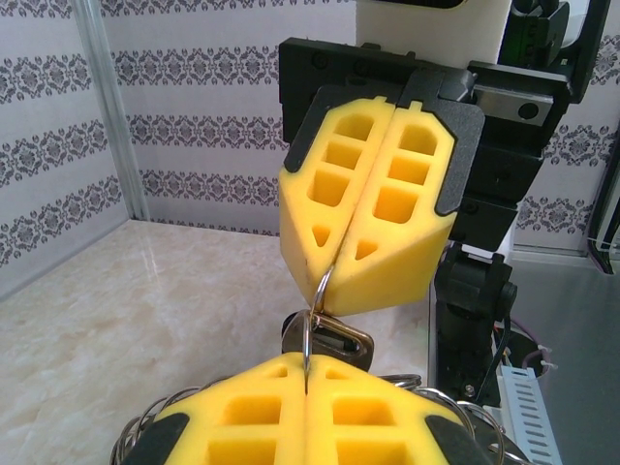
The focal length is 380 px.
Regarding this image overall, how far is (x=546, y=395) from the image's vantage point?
0.448 metres

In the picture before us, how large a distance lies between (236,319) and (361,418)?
21.19 inches

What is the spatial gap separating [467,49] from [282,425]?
12.9 cm

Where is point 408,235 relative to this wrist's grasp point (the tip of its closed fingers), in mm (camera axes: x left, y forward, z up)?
(-26, 5, 34)

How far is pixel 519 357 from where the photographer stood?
0.503 meters

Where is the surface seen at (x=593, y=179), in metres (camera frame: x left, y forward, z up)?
(-0.509, 0.662, 0.099)

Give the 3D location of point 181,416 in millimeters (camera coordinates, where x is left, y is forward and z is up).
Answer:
(21, 64, -30)

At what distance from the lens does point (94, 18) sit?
784 millimetres

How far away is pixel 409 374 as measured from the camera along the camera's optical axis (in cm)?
48.6

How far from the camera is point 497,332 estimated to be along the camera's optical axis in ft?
1.761

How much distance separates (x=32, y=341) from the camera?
1.843ft

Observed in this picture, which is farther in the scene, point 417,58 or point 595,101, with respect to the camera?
point 595,101

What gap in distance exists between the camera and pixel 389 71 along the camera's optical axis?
0.429ft

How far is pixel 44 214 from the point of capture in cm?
76.3

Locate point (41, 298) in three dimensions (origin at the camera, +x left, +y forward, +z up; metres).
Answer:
(0.457, 0.657, -0.110)

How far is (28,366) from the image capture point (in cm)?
51.6

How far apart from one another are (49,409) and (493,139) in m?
0.550

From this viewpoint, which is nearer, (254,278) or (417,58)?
(417,58)

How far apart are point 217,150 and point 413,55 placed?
2.544 ft

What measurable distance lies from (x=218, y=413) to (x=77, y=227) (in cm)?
91.7

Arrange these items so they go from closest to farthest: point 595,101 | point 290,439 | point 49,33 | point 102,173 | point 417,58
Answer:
point 290,439 < point 417,58 < point 595,101 < point 49,33 < point 102,173

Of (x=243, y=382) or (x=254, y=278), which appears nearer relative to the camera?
(x=243, y=382)

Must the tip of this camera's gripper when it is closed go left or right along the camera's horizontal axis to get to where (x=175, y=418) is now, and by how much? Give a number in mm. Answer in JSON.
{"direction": "left", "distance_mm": 22}

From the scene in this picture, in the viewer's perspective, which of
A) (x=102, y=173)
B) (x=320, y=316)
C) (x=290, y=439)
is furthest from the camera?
(x=102, y=173)

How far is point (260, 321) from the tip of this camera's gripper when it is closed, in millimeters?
507

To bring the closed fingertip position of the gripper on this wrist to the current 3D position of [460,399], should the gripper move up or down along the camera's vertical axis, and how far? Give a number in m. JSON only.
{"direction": "down", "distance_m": 0.157}

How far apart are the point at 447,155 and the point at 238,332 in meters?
0.505
